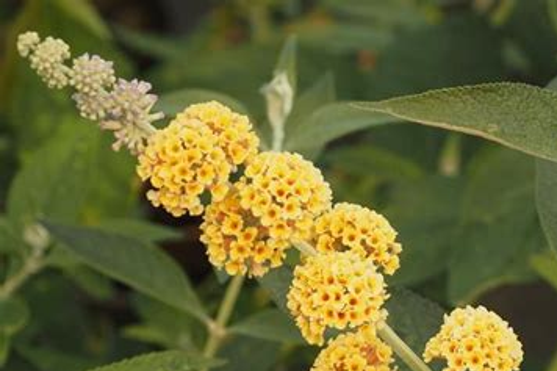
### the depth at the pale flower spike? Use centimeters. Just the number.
46.7

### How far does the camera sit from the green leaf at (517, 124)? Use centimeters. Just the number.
46.8

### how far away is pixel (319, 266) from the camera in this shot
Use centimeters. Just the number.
46.2

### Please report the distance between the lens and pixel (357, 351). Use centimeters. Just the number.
47.0

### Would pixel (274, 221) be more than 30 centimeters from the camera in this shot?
yes

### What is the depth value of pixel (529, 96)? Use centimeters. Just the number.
46.9

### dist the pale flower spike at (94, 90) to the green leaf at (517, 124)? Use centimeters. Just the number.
10.0

